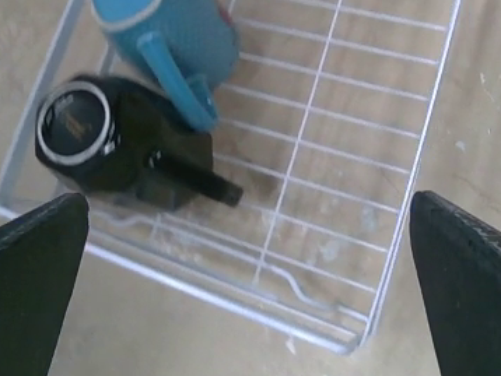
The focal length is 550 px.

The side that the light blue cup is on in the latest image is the left.
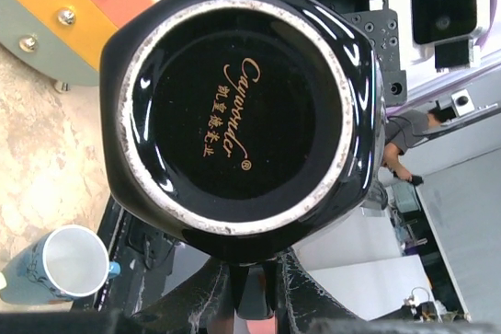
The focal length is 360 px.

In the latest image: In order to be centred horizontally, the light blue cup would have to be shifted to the right.
